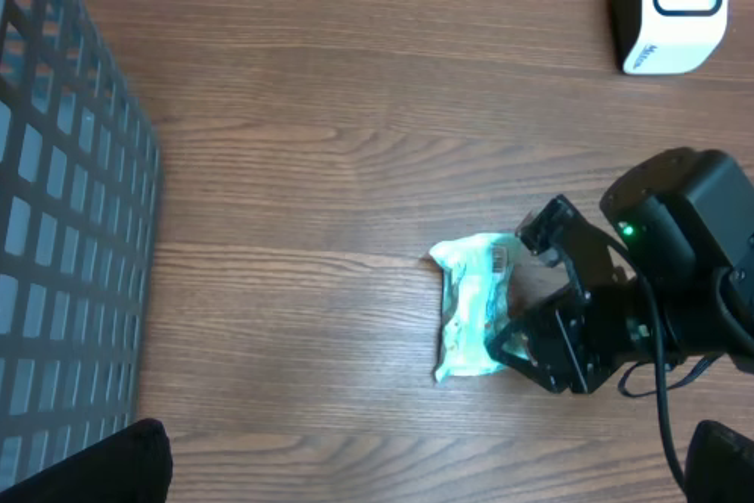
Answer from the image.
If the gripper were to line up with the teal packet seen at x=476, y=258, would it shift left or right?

right

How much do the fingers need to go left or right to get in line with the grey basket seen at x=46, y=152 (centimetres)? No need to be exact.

left: 19 cm

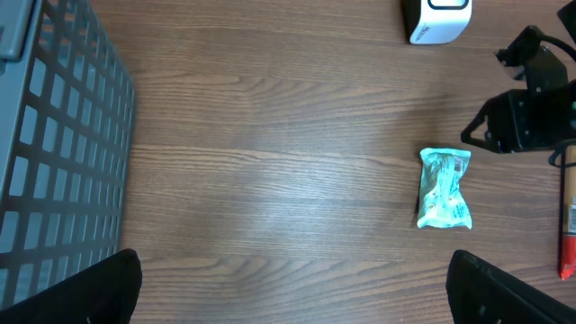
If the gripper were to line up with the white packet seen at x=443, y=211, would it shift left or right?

right

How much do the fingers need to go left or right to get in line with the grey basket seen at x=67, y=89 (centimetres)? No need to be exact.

left: 19 cm

